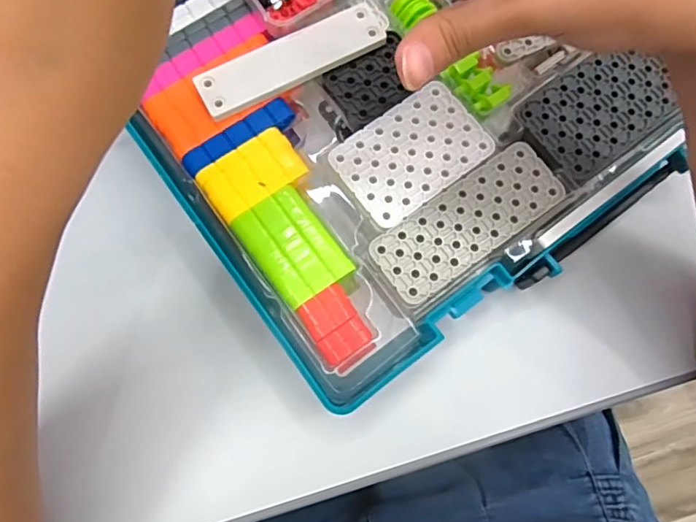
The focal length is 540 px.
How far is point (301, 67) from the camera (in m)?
0.28
